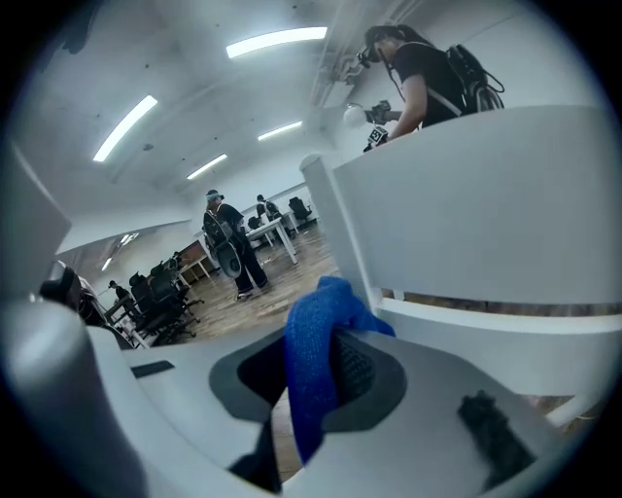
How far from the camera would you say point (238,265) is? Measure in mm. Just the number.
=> 1904
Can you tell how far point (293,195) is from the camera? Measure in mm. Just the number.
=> 4905
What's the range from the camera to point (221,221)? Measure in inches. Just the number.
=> 71
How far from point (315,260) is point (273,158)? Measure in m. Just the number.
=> 4.12
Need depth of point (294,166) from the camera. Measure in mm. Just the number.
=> 4591
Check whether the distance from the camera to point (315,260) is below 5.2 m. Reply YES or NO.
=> YES
